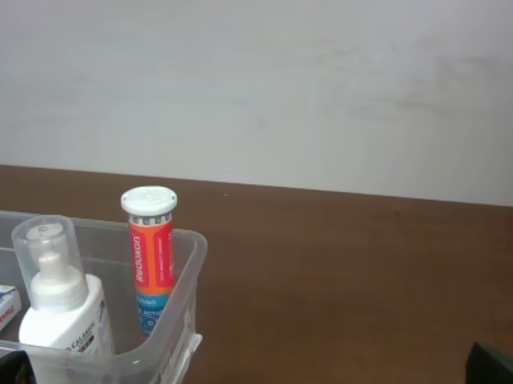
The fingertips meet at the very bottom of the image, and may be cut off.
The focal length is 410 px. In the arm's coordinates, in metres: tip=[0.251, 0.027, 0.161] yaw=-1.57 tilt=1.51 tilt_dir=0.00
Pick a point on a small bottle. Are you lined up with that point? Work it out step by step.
Small bottle: at (64, 324)
Where the gripper would land if it went straight down: below the picture
Offset right in the picture: about -0.091 m
Offset up in the picture: about 0.102 m
Picture right, in the arm's axes = (cos(yaw), sin(yaw)) = (cos(-1.57), sin(-1.57)) = (0.001, -1.000)
Picture up, in the arm's axes = (-sin(yaw), cos(yaw)) = (1.000, 0.001)
Move = offset right * picture right + offset up * picture up = -0.091 * (0.001, -1.000) + 0.102 * (1.000, 0.001) = (0.102, 0.091) m
Goal = tip + move = (0.251, 0.027) + (0.102, 0.091) = (0.353, 0.118) m
Length of the move = sqrt(0.102^2 + 0.091^2) = 0.137 m
Lined up (within 0.02 m)? 0.137 >= 0.02, so no
